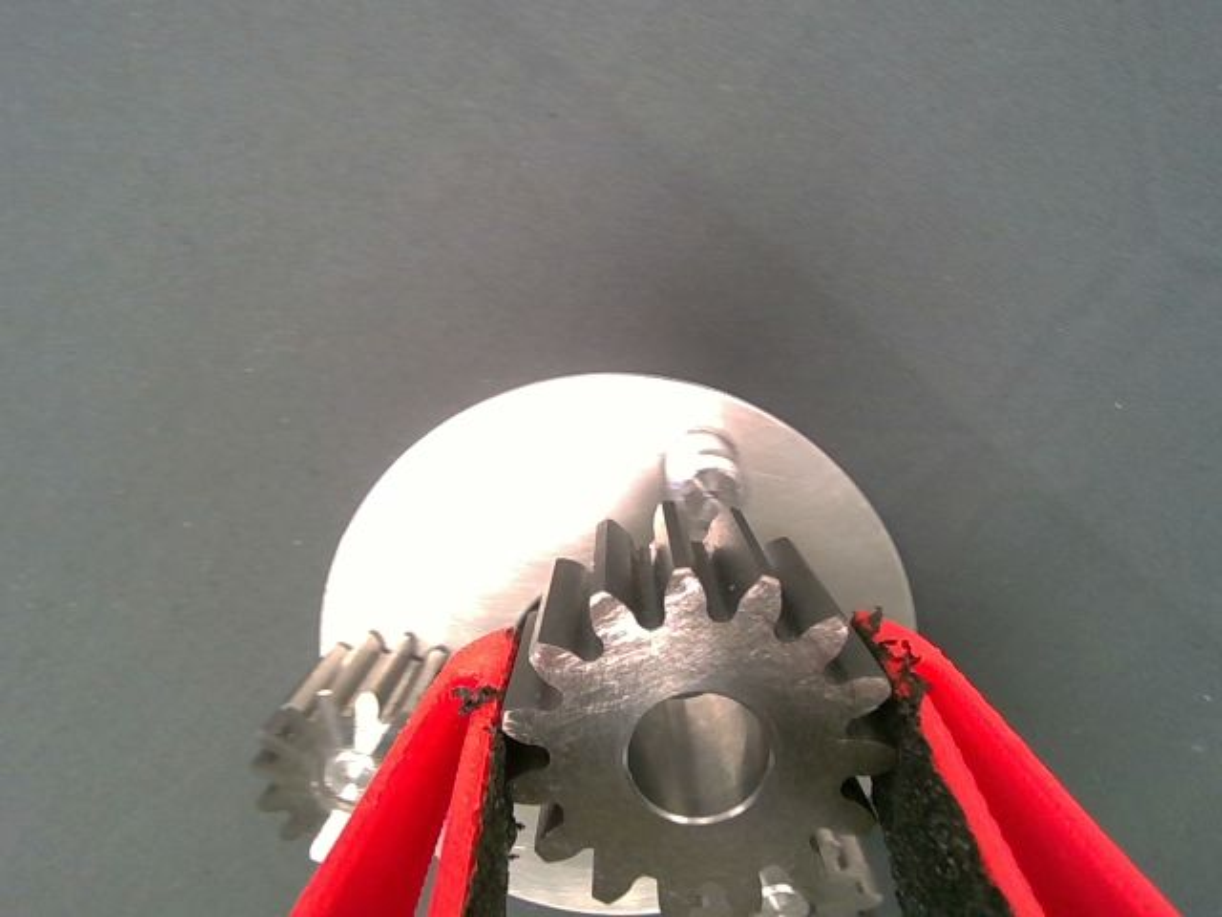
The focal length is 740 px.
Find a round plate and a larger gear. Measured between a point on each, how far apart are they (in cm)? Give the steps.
Round plate: at (451, 543), depth ≈ 16.0 cm
Larger gear: at (697, 686), depth ≈ 7.3 cm
Gap across the image ≈ 4.5 cm
Depth gap = 16.0 − 7.3 = 8.7 cm
Distance = √(gap across the image² + depth gap²) = √(4.5² + 8.7²) = 9.8 cm
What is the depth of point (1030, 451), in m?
0.162
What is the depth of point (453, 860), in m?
0.061
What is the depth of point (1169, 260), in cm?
15.3
